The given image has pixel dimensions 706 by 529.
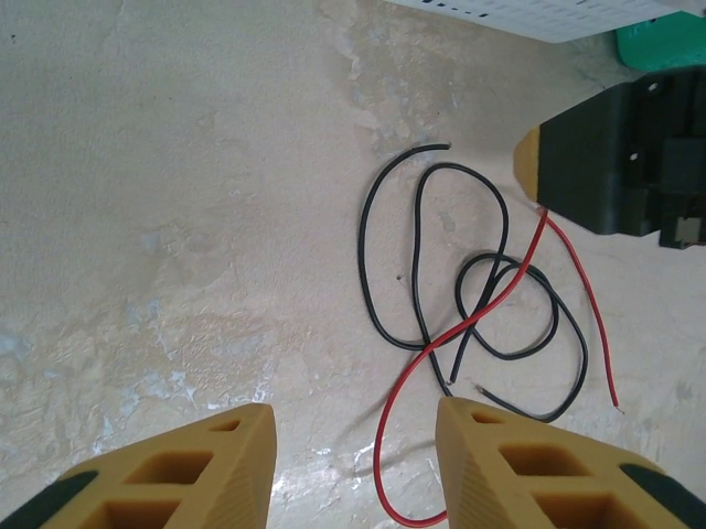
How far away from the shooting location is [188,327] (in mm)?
190

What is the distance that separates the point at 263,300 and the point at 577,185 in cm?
15.0

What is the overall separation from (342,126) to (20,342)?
0.175m

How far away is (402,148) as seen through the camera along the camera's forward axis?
9.78 inches

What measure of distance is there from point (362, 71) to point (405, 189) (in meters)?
0.070

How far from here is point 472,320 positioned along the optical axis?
23.6 cm

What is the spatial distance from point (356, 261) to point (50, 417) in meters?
0.149

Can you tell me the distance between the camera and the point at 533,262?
28.8 cm

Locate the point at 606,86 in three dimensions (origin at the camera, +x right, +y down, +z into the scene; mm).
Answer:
(206, -140, 340)

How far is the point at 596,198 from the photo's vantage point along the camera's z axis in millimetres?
178

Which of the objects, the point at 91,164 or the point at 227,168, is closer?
the point at 91,164

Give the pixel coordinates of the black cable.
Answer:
[361, 248]

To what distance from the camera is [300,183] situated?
0.718 feet

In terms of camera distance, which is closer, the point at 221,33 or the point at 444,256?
the point at 221,33

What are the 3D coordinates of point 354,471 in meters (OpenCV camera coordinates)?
(0.003, 0.108, 0.220)

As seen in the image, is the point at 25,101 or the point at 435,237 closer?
the point at 25,101

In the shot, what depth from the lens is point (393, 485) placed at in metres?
0.229

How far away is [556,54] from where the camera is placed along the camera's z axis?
1.038 ft

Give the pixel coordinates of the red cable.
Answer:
(389, 405)
